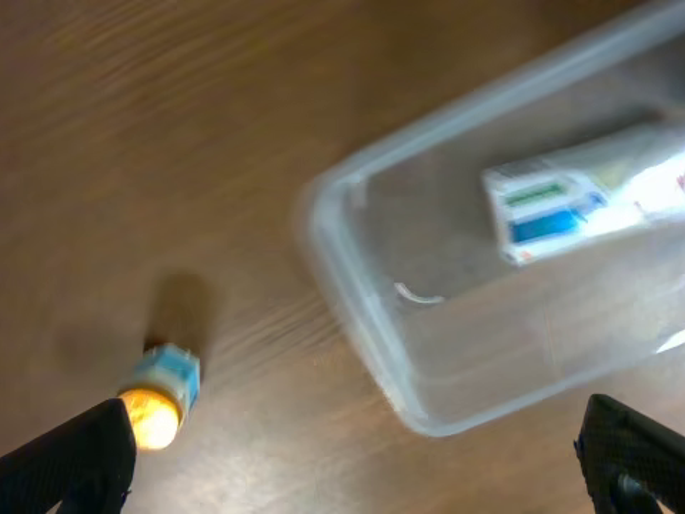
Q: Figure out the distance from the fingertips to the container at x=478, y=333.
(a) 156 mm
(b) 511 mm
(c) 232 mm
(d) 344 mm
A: c
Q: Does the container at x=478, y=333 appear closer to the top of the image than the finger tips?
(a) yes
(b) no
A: a
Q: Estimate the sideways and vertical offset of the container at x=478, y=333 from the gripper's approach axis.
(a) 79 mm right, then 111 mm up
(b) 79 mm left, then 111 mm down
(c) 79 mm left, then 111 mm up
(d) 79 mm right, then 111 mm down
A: d
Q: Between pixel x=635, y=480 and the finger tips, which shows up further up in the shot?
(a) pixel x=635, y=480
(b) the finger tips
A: b
